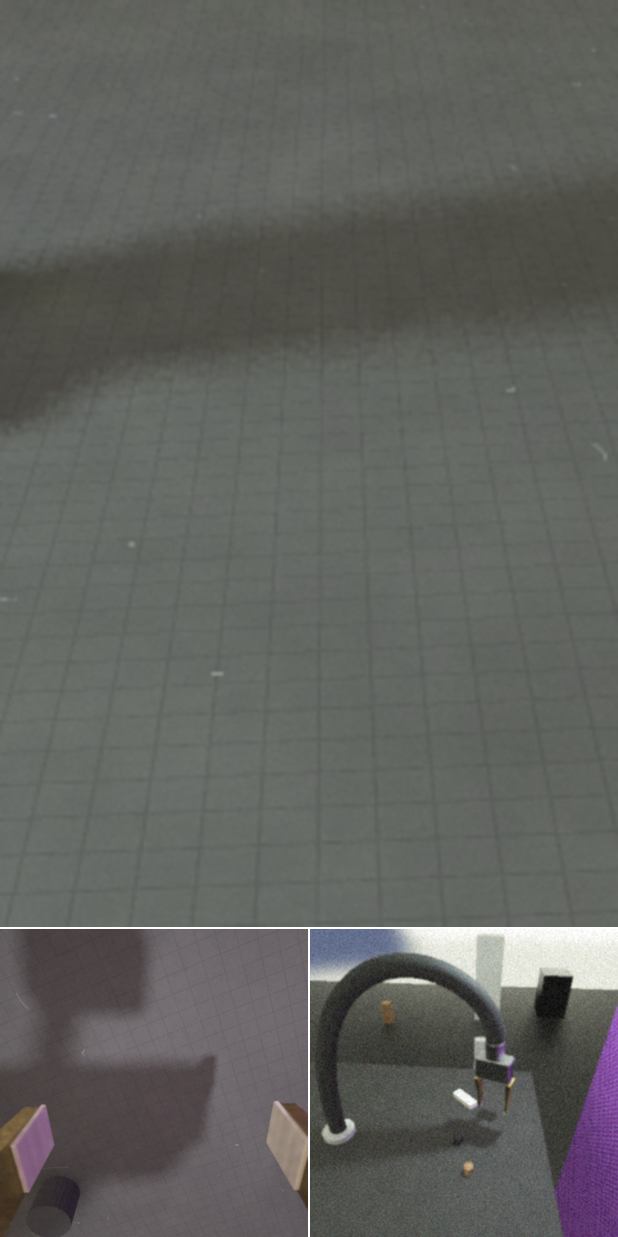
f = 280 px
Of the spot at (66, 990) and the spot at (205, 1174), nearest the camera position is the spot at (66, 990).
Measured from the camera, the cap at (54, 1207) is 17.3cm away.
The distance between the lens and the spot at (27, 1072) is 16.5cm.
